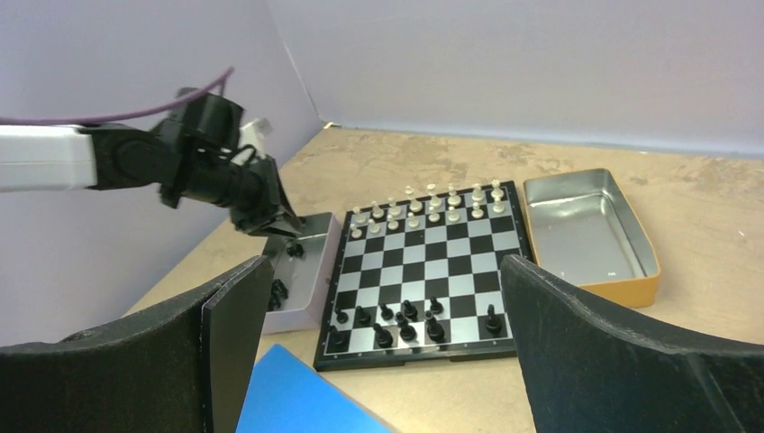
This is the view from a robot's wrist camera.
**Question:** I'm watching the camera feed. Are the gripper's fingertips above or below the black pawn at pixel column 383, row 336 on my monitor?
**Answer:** Above.

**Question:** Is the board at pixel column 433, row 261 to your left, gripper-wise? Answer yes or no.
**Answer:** No.

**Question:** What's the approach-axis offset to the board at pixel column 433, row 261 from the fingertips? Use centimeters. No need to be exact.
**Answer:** 21 centimeters.

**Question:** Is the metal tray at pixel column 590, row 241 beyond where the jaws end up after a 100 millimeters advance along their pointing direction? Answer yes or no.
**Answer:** Yes.

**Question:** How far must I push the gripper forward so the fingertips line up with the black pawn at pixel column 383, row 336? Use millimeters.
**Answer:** 106 millimeters.

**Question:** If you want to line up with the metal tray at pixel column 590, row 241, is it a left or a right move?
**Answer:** Right.

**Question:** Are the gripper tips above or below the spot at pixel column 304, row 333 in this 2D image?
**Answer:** Above.

